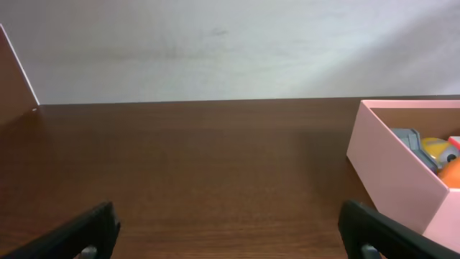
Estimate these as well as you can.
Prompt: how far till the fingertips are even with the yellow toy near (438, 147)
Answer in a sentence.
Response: Only counting the approach direction, the yellow toy near (438, 147) is forward of the fingertip plane by 20.5 cm.

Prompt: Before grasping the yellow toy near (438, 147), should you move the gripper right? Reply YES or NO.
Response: YES

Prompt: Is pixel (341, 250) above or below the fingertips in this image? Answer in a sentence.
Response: Pixel (341, 250) appears below the fingertips in the image.

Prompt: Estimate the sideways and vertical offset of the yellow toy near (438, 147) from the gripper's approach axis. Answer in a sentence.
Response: To line the gripper up with the yellow toy near (438, 147) in its own frame, it should move 28.6 cm to the right and 8.9 cm down.

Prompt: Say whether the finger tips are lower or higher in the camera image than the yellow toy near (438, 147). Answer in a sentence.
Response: The finger tips are lower in the camera image.

